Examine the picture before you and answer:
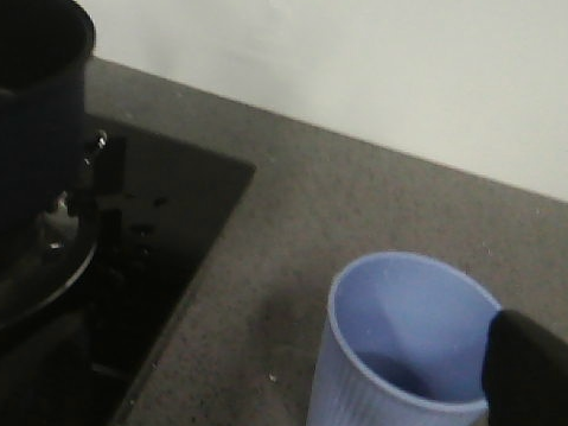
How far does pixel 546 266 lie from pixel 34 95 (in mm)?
393

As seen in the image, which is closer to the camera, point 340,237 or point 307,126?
point 340,237

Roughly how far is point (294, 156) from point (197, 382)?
23.9 cm

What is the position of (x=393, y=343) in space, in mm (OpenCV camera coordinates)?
(56, 66, 300)

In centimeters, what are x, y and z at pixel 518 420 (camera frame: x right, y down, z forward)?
(3.9, 3.4, 9.8)

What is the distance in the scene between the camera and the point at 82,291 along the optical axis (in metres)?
0.351

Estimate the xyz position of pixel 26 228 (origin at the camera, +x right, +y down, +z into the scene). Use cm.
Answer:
(-15.1, 0.9, 34.8)

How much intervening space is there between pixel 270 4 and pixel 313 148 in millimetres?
130

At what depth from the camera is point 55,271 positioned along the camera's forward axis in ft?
1.155

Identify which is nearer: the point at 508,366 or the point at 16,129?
the point at 508,366

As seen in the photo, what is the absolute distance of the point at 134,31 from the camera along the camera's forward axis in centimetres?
54.7

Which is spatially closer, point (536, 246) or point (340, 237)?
point (340, 237)

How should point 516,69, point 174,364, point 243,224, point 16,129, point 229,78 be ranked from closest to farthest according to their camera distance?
point 16,129
point 174,364
point 243,224
point 516,69
point 229,78

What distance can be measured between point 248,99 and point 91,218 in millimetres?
226

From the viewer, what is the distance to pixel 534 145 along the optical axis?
0.517m

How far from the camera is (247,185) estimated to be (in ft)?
1.513

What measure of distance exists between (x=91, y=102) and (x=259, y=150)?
151 millimetres

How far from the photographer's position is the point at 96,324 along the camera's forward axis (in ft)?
1.104

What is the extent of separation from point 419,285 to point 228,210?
0.192 m

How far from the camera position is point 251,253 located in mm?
412

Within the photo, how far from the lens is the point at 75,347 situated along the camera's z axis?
0.329 ft

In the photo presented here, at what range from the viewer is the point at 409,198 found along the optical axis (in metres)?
0.498

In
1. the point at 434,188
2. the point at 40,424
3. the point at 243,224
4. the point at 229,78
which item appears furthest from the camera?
the point at 229,78
